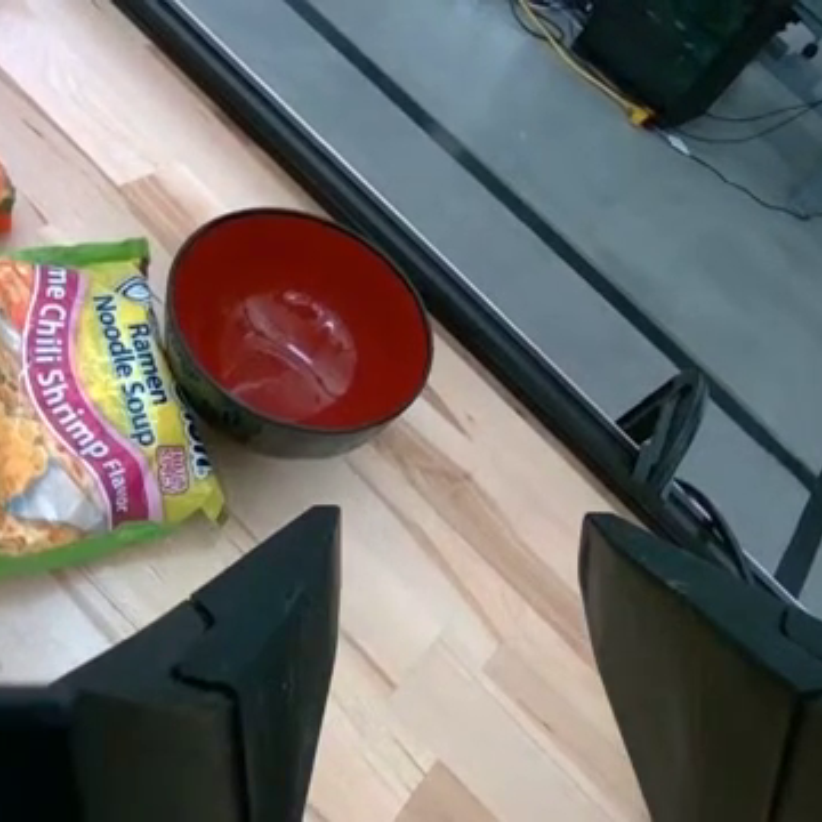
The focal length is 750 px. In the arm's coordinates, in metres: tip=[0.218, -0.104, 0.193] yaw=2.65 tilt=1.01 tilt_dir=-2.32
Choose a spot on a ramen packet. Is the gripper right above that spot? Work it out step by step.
Ramen packet: at (42, 400)
Going straight down, the gripper lands at: (204, 770)
Error right in the picture ≈ -0.086 m
Error up in the picture ≈ 0.115 m
Picture right, in the arm's axes = (cos(yaw), sin(yaw)) = (cos(2.65), sin(2.65)) = (-0.882, 0.472)
Picture up, in the arm's axes = (-sin(yaw), cos(yaw)) = (-0.472, -0.882)
Move = error right × picture right + error up × picture up = -0.086 × (-0.882, 0.472) + 0.115 × (-0.472, -0.882) = (0.022, -0.142) m
Goal = tip + move = (0.218, -0.104) + (0.022, -0.142) = (0.240, -0.246) m
Distance to move = √(0.022² + (-0.142)²) = 0.144 m
Lined up (within 0.02 m)? 0.144 ≥ 0.02, so no
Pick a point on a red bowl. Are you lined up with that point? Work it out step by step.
Red bowl: at (297, 334)
Going straight down, the gripper lands at: (204, 770)
Error right in the picture ≈ 0.009 m
Error up in the picture ≈ 0.176 m
Picture right, in the arm's axes = (cos(yaw), sin(yaw)) = (cos(2.65), sin(2.65)) = (-0.882, 0.472)
Picture up, in the arm's axes = (-sin(yaw), cos(yaw)) = (-0.472, -0.882)
Move = error right × picture right + error up × picture up = 0.009 × (-0.882, 0.472) + 0.176 × (-0.472, -0.882) = (-0.091, -0.151) m
Goal = tip + move = (0.218, -0.104) + (-0.091, -0.151) = (0.127, -0.255) m
Distance to move = √((-0.091)² + (-0.151)²) = 0.176 m
Lined up (within 0.02 m)? 0.176 ≥ 0.02, so no
